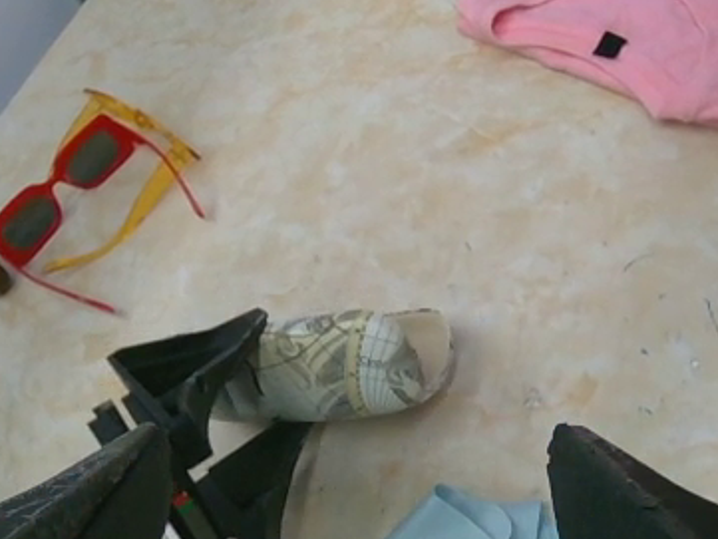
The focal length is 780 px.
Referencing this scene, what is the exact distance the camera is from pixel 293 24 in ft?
2.353

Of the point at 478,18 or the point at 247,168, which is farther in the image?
the point at 247,168

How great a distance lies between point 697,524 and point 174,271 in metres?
0.526

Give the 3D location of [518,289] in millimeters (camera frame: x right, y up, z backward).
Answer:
(93, -12, -454)

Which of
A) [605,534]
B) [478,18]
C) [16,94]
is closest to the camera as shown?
[605,534]

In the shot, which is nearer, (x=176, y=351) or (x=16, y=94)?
(x=176, y=351)

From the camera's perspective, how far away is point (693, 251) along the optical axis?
0.423m

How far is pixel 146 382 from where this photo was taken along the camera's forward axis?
363mm

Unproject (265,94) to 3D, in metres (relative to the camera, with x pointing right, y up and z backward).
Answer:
(-0.078, 0.145, -0.670)

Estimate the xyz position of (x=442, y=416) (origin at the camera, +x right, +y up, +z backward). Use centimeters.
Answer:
(4.6, -8.1, -42.4)

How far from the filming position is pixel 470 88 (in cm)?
57.4

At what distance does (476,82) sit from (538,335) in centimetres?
22.3

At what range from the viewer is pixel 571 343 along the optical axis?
16.52 inches

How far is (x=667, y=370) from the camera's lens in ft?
1.275

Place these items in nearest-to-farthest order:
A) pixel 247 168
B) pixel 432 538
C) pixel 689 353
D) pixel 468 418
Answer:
pixel 432 538 < pixel 689 353 < pixel 468 418 < pixel 247 168

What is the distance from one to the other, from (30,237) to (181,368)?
35.4 centimetres

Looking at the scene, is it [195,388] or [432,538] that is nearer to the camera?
[195,388]

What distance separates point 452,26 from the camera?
0.625 m

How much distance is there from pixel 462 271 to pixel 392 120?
0.526ft

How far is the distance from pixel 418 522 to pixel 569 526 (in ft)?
0.819

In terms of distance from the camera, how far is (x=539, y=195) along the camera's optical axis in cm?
48.9

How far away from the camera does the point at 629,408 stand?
0.384 metres

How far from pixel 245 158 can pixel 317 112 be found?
2.64 inches
